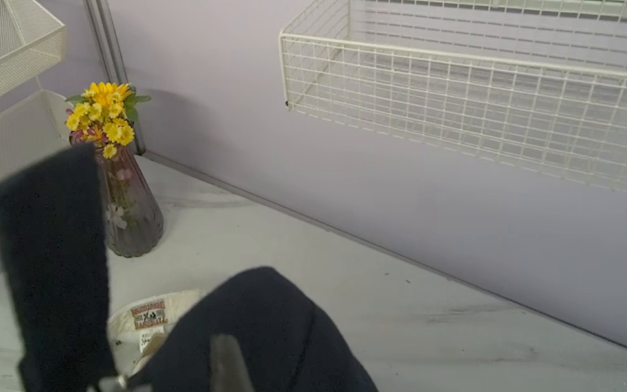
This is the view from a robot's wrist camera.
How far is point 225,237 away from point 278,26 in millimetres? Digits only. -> 332
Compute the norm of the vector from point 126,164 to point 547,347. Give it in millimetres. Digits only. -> 569
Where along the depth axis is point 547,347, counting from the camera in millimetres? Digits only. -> 626
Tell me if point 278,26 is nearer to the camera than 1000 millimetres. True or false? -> true
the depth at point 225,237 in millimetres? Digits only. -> 723
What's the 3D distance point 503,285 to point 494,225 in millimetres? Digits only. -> 93
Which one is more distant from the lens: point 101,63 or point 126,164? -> point 101,63
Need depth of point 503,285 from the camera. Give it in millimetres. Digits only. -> 681
